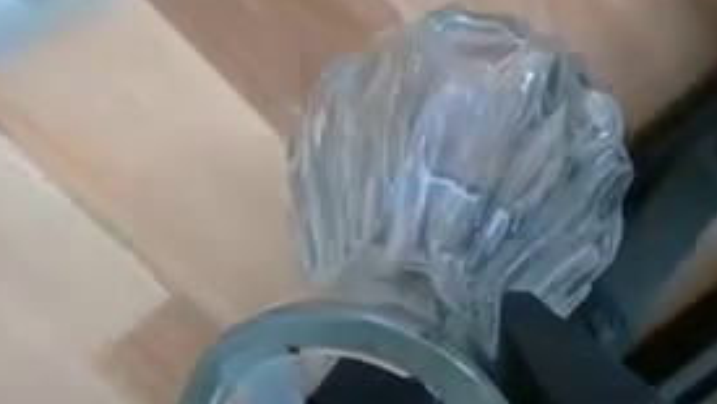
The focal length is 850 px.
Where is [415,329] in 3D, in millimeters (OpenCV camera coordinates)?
(6, 14, 91)

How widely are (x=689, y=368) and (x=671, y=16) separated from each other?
96 mm

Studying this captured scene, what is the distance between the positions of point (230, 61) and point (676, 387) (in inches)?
5.91

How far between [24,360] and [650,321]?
18.1cm

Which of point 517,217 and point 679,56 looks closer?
point 517,217

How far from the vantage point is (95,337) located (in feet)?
0.794

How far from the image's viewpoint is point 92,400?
0.818 ft

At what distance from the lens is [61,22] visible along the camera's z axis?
209mm

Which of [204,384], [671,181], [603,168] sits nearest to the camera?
[204,384]

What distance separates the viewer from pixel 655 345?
0.800 feet

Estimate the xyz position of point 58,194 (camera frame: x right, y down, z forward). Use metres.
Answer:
(-0.079, -0.002, 0.226)

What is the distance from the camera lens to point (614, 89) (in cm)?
22.2

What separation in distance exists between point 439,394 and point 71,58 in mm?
164

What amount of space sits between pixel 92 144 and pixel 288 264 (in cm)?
6.1

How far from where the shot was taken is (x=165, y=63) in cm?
21.5

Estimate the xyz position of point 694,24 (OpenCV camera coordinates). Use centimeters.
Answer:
(8.7, -4.6, 21.7)

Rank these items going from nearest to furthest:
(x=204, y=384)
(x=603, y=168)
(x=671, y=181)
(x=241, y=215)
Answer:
(x=204, y=384) → (x=603, y=168) → (x=671, y=181) → (x=241, y=215)

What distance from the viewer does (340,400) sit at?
7.5cm

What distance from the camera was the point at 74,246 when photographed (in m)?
0.232

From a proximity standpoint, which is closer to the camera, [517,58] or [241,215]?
[517,58]

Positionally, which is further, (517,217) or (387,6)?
(387,6)

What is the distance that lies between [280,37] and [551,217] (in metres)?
0.111

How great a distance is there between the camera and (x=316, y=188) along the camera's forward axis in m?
0.128
